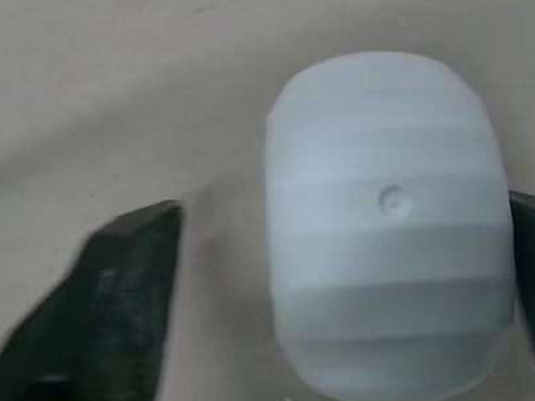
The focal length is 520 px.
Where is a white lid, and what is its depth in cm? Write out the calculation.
Location: (389, 229)
Opposite edges: (267, 235), (512, 223)
Size in pixels = √((512 - 267)² + (235 - 223)²) = 245 px
Actual size ≈ 4.0 cm
Depth = focal length · actual size / size in pixels = 520 · 4.0 / 245 = 8.5 cm
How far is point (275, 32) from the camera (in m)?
0.114
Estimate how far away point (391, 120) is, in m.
0.085
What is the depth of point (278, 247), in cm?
8.6
